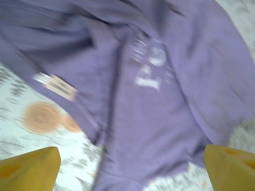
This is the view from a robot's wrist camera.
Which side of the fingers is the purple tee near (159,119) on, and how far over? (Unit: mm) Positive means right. 52
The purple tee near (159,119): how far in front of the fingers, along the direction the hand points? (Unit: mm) 159
